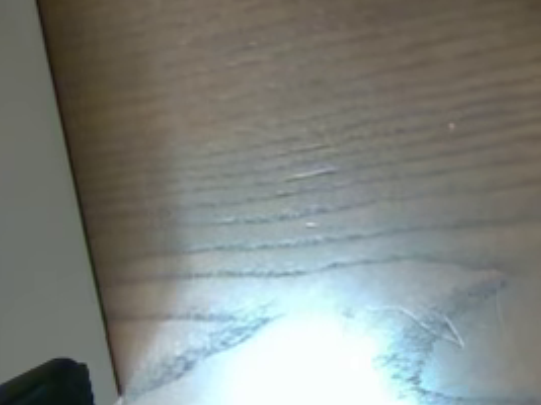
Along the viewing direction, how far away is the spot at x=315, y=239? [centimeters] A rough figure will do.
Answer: 23 centimeters.
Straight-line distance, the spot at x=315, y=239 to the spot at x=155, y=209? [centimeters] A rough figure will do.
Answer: 6 centimeters.
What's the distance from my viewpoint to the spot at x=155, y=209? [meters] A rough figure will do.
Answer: 0.24 meters.
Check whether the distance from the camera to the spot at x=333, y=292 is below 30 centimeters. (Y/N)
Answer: Y.
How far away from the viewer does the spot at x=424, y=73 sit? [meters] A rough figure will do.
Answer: 0.21 meters.
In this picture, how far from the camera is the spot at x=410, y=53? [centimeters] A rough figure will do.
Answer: 21 centimeters.
